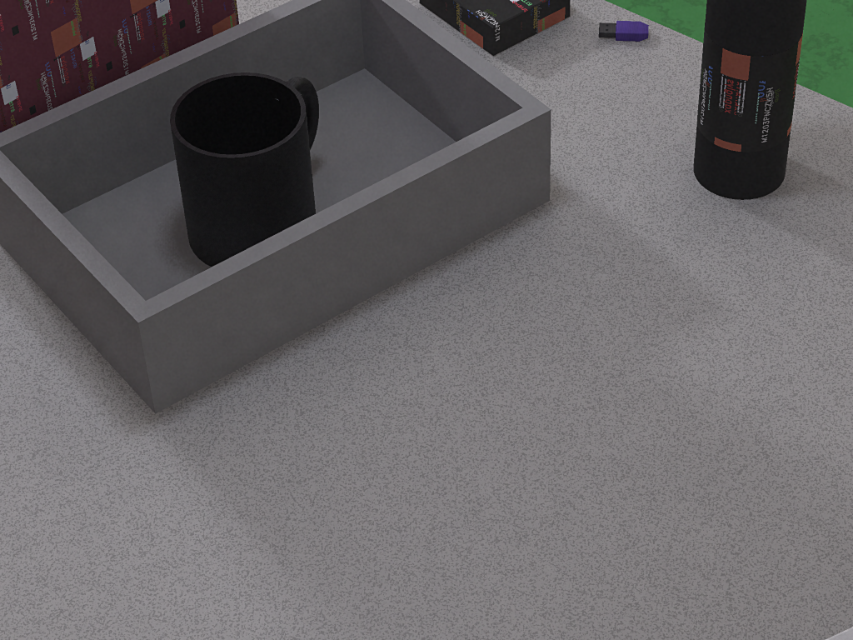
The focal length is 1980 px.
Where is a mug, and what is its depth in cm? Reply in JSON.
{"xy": [250, 182], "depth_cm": 118.7}
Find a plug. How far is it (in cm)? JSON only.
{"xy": [625, 31], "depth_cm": 140.0}
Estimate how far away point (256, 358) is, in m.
1.190
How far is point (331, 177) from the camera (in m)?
1.303
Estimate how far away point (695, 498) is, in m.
1.101
